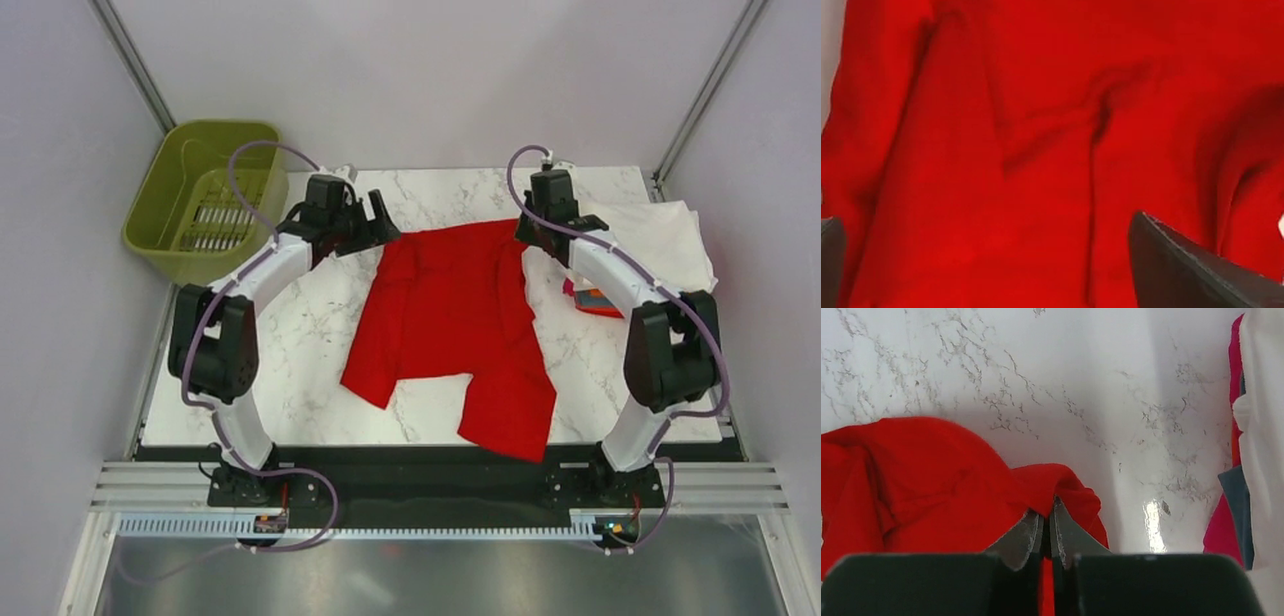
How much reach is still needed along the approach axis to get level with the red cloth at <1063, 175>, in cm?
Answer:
11.5
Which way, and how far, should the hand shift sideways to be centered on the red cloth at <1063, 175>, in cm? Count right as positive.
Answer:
+4.6
